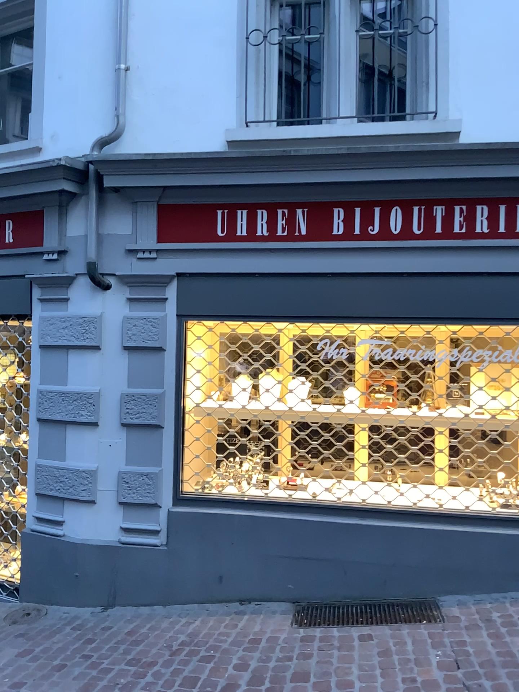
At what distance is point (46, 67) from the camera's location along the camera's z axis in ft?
14.2

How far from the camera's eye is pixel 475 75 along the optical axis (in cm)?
376

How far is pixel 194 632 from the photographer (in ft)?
11.4

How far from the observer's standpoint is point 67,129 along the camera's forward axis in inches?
169

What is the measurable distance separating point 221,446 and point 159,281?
1257mm

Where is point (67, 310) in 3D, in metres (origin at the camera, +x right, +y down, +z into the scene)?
(-1.39, -0.20, 4.21)

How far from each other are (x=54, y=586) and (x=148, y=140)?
3.26 m

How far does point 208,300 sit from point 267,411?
882 mm

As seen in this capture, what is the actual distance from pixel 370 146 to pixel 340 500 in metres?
2.35

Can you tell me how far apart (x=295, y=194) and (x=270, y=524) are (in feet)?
7.29

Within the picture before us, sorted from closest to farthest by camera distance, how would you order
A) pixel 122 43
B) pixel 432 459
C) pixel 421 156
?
pixel 421 156 < pixel 432 459 < pixel 122 43

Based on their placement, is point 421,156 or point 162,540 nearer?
point 421,156

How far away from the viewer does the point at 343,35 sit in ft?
12.6

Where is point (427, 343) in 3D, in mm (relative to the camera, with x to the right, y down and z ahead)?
(1142, 33, 3902)

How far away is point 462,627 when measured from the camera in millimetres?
3221

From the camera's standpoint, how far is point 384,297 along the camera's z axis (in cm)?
386

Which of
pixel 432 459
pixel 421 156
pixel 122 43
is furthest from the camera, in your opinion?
pixel 122 43

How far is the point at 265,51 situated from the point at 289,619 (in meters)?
3.78

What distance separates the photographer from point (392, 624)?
3.35 m

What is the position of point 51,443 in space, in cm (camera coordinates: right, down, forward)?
(-152, 77, 423)

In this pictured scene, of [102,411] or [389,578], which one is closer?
[389,578]

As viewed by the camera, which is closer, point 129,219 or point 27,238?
point 129,219

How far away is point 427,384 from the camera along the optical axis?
3959 millimetres
